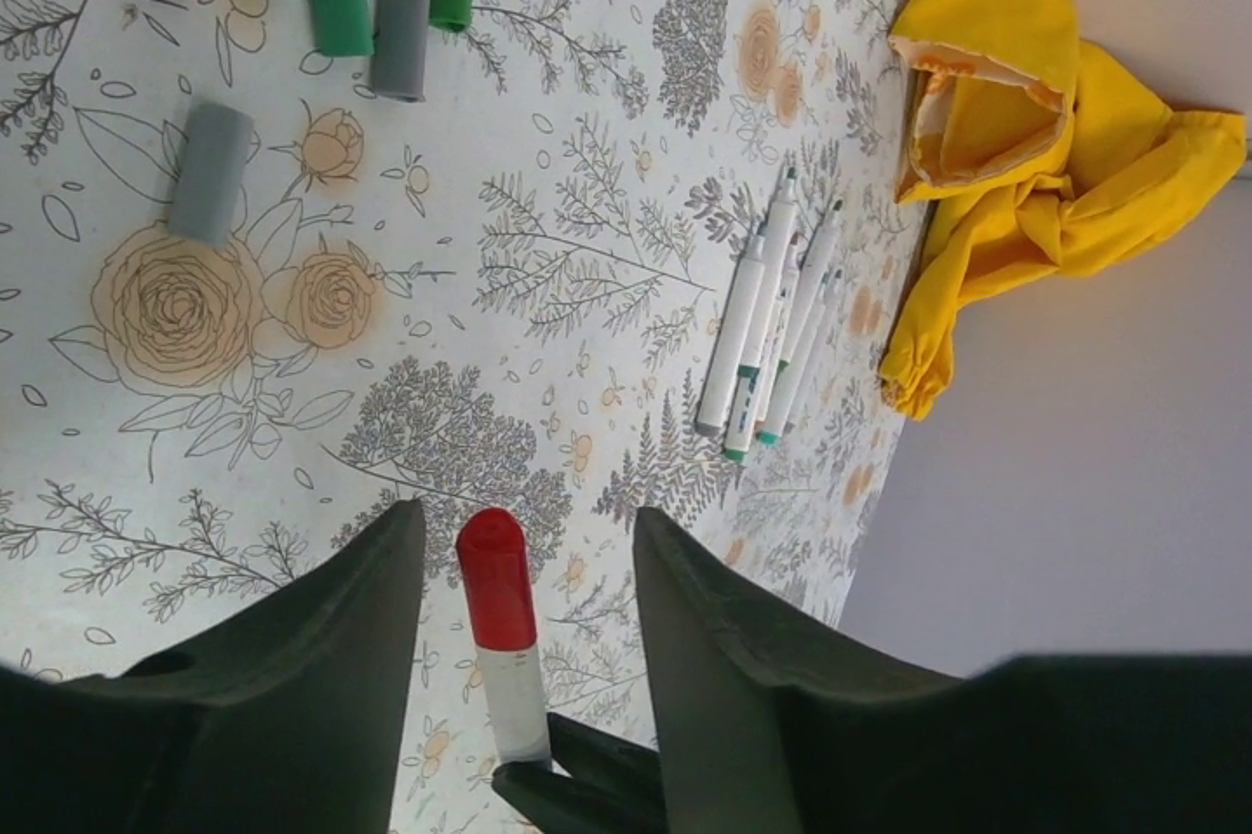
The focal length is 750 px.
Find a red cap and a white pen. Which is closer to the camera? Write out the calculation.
Red cap: at (491, 538), depth ≈ 13.4 cm
White pen: at (711, 417), depth ≈ 38.8 cm
Compare the depths: 13.4 < 38.8
Answer: red cap
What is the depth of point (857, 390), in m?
0.598
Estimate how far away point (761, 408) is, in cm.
42.8
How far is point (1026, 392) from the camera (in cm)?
72.6
